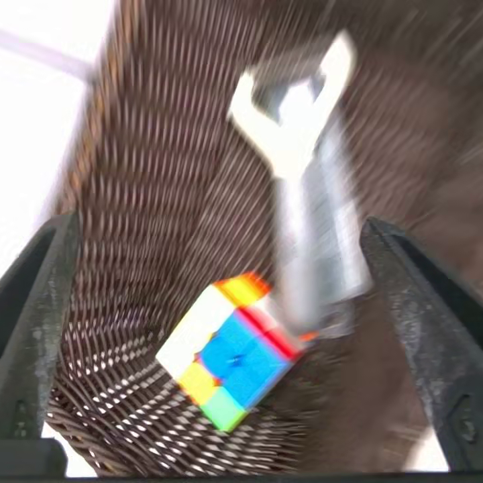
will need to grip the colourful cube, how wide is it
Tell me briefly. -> Something like 7.2cm.
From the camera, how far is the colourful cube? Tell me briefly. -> Maybe 22.9cm.
